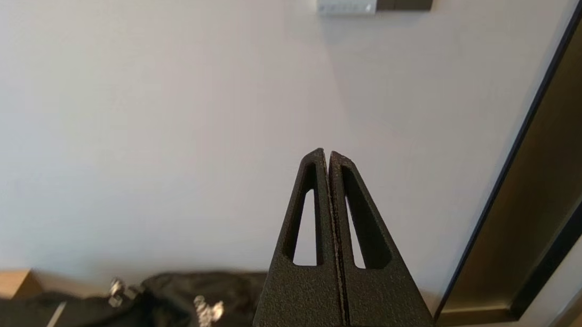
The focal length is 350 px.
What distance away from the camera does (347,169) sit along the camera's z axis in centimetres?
11.0

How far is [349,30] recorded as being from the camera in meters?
0.51

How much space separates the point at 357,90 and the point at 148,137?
0.37 m

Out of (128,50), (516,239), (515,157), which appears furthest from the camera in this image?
(516,239)

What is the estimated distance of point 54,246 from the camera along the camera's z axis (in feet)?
2.54

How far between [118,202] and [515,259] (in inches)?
39.17

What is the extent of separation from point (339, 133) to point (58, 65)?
454 mm

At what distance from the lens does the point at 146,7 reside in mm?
479

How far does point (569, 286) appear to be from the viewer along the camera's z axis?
0.97 meters

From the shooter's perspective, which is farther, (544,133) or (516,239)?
(516,239)

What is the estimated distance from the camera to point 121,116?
1.910 feet

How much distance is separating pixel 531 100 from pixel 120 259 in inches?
35.89

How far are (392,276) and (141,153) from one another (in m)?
0.63

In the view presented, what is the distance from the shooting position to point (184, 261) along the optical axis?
32.32 inches

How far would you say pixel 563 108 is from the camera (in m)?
0.61

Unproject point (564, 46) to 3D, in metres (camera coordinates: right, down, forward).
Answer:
(0.428, -0.183, 0.531)

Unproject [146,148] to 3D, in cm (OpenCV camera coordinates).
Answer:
(-25.8, -2.7, 62.4)

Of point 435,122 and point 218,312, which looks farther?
point 218,312

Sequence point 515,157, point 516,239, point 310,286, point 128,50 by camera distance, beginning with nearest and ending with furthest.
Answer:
point 310,286 < point 128,50 < point 515,157 < point 516,239

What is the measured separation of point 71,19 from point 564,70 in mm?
763

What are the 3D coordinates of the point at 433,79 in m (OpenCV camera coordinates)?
(0.234, -0.138, 0.564)

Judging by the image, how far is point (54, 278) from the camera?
84.5 centimetres
